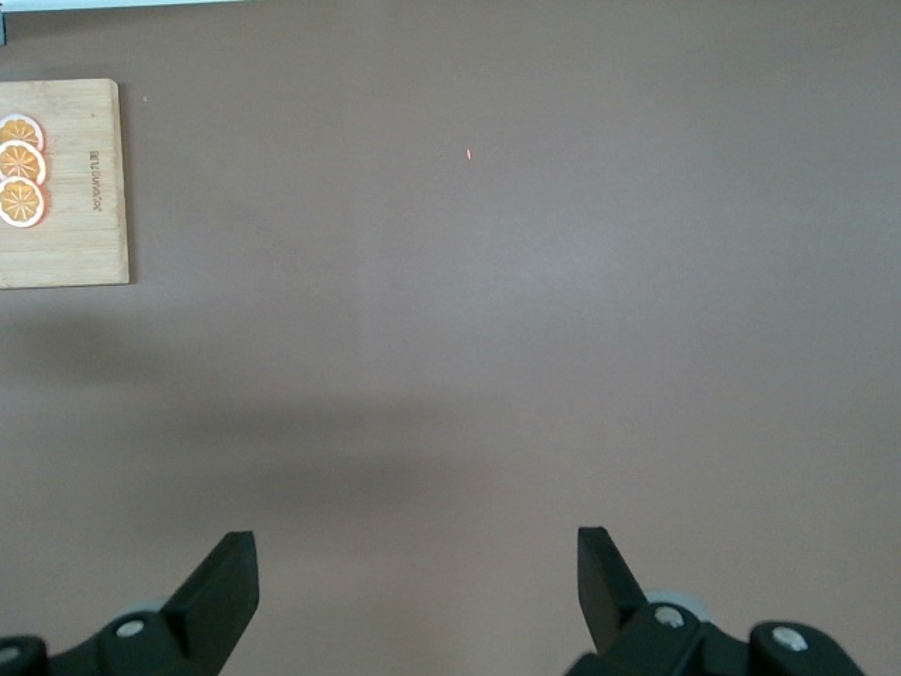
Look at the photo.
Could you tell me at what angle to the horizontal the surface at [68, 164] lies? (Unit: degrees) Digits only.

3

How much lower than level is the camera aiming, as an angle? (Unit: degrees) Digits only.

87

